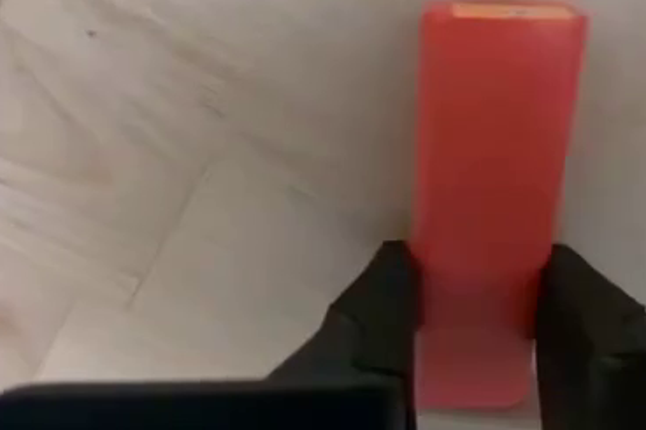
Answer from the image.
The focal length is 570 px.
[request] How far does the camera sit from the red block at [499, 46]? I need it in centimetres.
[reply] 8.0 centimetres.
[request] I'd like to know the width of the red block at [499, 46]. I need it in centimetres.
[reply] 2.3 centimetres.
